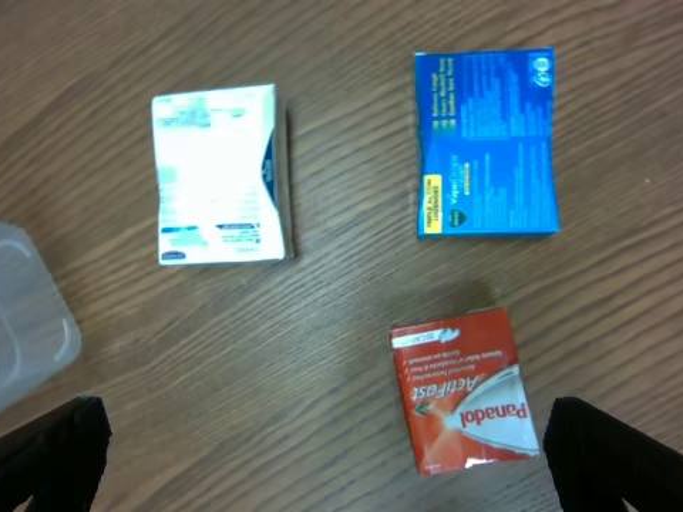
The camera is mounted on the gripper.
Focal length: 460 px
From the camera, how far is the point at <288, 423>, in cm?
approximately 31.2 cm
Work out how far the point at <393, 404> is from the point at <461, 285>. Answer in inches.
approximately 3.6 in
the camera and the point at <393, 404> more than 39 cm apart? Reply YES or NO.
NO
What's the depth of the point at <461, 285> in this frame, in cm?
approximately 30.7 cm
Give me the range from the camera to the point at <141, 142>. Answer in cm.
approximately 33.0 cm
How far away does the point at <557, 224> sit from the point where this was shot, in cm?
approximately 27.5 cm
